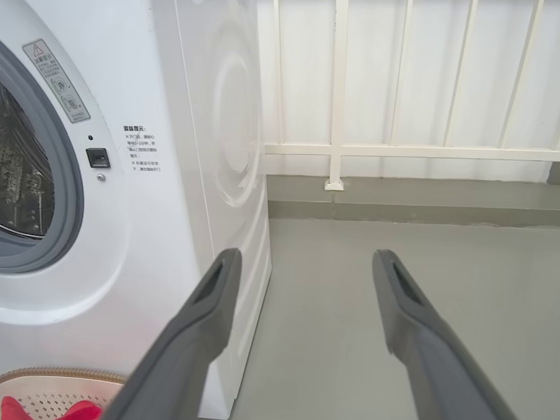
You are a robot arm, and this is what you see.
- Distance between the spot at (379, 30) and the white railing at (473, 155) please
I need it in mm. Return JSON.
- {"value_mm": 509}
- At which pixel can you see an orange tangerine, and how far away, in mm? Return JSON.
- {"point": null, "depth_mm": null}
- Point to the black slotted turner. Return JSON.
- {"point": null}
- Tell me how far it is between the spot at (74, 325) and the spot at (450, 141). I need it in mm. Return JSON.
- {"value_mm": 1137}
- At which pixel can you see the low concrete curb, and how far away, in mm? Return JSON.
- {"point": [473, 205], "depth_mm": 1050}
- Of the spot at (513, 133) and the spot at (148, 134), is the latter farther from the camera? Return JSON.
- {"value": false}
